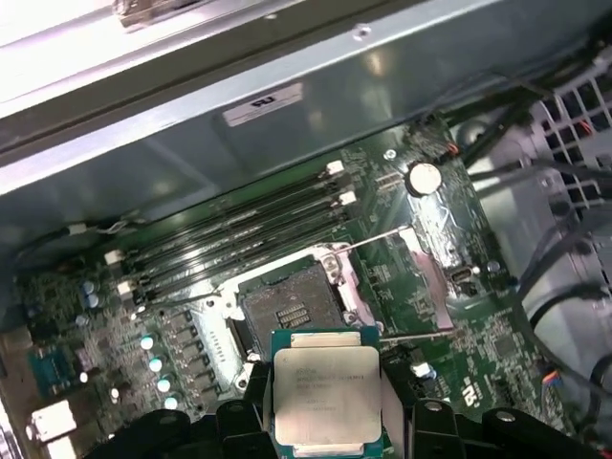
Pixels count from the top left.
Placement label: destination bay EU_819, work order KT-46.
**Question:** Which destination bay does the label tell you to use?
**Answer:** Bay EU_819

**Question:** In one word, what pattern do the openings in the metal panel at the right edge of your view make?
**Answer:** Grid

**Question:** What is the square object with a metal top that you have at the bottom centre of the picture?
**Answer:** It is a computer processor (CPU).

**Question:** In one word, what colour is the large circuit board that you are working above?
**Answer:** Green

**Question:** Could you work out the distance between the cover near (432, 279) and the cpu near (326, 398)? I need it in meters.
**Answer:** 0.129 meters.

